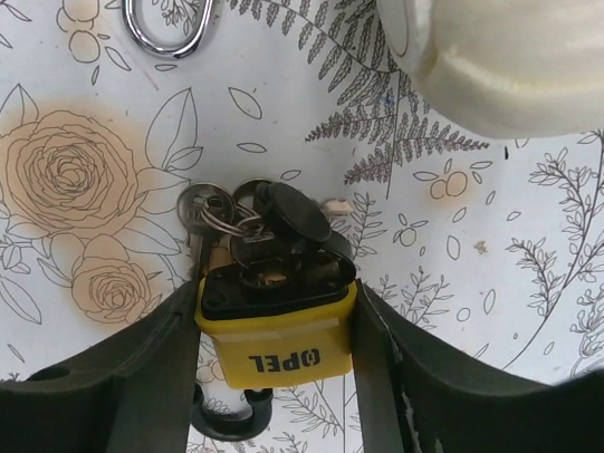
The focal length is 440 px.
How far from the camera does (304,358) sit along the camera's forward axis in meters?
0.133

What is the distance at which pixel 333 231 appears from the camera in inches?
5.64

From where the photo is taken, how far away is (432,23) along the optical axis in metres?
0.078

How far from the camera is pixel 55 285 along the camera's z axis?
14.2cm

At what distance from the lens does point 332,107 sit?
134 millimetres

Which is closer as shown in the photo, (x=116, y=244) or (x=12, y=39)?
(x=12, y=39)

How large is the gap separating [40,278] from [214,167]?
69 millimetres

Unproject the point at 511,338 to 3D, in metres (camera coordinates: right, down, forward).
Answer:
(0.088, 0.047, 0.185)

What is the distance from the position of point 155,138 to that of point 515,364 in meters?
0.173

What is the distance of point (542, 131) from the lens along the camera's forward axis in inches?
3.29

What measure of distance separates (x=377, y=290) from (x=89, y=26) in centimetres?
12.5

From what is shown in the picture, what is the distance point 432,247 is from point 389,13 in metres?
0.089

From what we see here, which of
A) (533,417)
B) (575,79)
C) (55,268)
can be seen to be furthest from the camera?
(55,268)

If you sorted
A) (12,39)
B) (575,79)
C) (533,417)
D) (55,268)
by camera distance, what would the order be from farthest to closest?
(55,268) > (12,39) > (575,79) > (533,417)

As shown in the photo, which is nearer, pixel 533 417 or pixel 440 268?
pixel 533 417

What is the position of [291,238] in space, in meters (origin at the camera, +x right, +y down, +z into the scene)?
(-0.003, 0.003, 0.126)

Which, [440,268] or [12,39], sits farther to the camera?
[440,268]

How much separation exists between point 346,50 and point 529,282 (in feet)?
0.379

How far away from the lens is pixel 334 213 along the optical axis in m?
0.148

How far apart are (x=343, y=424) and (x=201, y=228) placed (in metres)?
0.110

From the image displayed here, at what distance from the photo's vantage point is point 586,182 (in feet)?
0.527

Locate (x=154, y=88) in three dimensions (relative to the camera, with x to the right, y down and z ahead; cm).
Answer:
(-4.2, -3.9, 12.3)

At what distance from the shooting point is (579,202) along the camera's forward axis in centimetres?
16.3
